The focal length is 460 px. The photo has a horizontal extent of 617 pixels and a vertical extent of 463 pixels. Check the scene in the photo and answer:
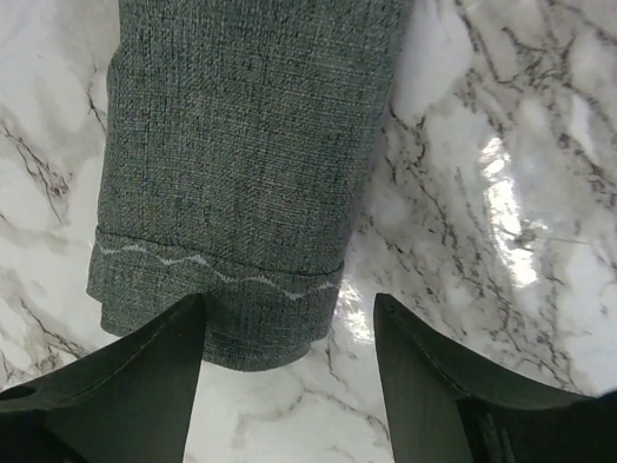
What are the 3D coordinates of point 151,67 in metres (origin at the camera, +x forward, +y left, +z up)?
(0.132, 0.045, 0.047)

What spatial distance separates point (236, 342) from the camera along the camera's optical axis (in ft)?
0.508

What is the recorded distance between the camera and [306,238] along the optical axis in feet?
0.471

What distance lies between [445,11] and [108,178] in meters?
0.116

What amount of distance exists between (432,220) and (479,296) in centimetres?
3.4

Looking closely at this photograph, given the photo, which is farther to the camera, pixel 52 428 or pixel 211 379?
pixel 211 379

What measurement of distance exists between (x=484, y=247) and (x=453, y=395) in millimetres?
101

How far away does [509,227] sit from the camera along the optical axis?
0.514 feet

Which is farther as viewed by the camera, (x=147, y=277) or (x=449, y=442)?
(x=147, y=277)

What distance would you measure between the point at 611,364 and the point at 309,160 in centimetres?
13.6

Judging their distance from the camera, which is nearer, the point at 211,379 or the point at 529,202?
the point at 529,202

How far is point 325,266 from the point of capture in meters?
0.150

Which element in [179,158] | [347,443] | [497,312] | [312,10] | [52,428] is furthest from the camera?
[347,443]

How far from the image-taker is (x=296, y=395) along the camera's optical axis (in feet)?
0.661

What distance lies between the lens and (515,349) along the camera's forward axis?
0.173 meters

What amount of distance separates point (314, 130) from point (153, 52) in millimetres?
50

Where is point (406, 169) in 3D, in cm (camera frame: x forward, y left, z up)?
(15.6, -3.3, 2.1)

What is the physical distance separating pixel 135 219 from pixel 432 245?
10.2cm

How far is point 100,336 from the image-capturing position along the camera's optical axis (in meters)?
0.211

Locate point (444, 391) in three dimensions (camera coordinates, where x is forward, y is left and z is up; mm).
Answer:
(73, -22, -25)

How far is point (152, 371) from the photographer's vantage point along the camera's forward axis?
9.7 centimetres

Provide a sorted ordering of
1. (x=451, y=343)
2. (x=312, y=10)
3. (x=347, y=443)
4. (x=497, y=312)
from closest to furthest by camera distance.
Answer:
(x=451, y=343), (x=312, y=10), (x=497, y=312), (x=347, y=443)

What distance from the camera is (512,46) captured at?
0.449ft
